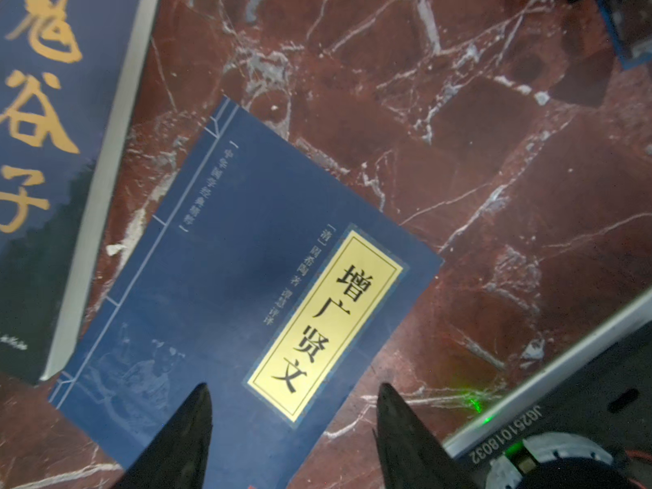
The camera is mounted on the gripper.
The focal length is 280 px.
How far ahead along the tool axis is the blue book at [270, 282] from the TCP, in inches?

It's 2.1 inches.

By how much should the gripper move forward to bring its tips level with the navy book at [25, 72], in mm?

Around 87 millimeters forward.

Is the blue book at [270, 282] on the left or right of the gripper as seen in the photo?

I'd say left.

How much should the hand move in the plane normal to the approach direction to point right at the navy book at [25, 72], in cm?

It's 12.8 centimeters left and 9.6 centimeters up.

